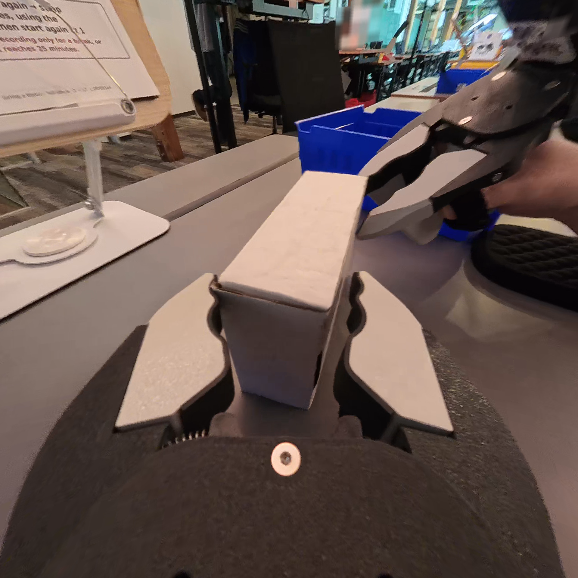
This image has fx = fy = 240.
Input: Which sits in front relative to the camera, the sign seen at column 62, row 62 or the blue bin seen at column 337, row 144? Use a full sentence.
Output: Comparing how far the sign seen at column 62, row 62 and the blue bin seen at column 337, row 144 are from the camera, the nearer is the sign.
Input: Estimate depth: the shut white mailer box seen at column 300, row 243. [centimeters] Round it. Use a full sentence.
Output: The distance from the camera to the shut white mailer box seen at column 300, row 243 is 13 centimeters.
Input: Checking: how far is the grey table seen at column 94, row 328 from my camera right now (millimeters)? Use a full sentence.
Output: The grey table seen at column 94, row 328 lies at roughly 217 millimeters from the camera.
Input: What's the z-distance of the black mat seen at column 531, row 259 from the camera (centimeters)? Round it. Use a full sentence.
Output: The black mat seen at column 531, row 259 has a depth from the camera of 26 centimeters.
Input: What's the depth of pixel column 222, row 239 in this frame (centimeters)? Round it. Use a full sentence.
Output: In camera coordinates, pixel column 222, row 239 has a depth of 32 centimeters.
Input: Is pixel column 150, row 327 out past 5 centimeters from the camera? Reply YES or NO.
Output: YES
